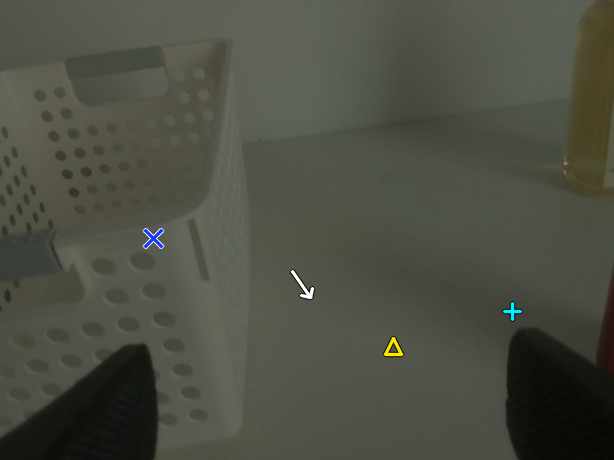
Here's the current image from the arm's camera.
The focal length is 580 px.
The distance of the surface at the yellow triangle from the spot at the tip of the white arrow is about 0.073 meters.
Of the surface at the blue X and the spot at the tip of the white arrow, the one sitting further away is the spot at the tip of the white arrow.
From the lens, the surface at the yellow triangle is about 0.330 meters away.
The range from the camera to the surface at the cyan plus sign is 0.343 meters.
